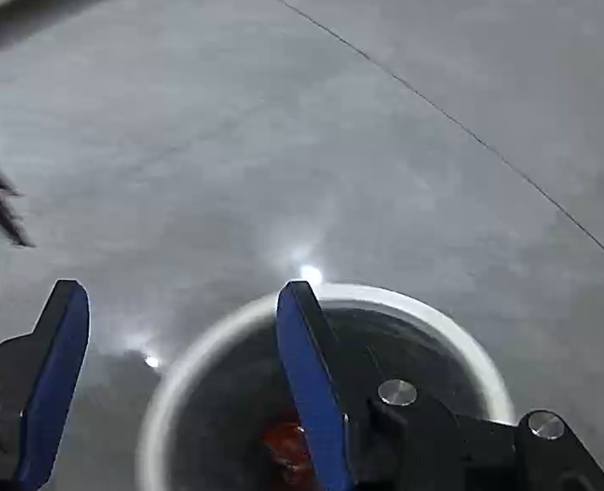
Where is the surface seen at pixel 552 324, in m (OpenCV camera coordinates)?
(0.336, 0.114, 0.632)

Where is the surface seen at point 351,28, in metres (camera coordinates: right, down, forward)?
(0.125, -0.471, 1.082)

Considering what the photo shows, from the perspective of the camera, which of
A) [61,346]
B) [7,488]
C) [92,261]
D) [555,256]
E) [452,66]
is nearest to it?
[7,488]

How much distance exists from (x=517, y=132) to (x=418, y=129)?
7.06 inches

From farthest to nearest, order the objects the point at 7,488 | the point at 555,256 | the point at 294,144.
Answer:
1. the point at 294,144
2. the point at 555,256
3. the point at 7,488

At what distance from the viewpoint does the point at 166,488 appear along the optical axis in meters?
0.320

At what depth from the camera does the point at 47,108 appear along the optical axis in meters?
1.057

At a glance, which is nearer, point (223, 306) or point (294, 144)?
point (223, 306)

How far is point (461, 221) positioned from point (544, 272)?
0.148 meters

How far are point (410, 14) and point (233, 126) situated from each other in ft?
1.668

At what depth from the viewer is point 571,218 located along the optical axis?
2.374 ft

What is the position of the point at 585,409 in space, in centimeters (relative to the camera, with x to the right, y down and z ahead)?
(36.2, 21.2, 55.8)

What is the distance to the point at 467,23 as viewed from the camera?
3.424 ft

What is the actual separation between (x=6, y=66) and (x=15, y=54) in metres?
0.062

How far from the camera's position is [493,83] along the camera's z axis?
0.918 meters

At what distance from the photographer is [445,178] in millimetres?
798

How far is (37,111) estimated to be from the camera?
1.059m

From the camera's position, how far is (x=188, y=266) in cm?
76.1

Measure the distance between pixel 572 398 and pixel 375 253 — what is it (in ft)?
1.137

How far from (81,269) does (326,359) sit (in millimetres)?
767

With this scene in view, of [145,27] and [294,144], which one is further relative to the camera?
[145,27]

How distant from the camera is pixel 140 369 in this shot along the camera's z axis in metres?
0.664

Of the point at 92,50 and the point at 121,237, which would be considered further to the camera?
the point at 92,50
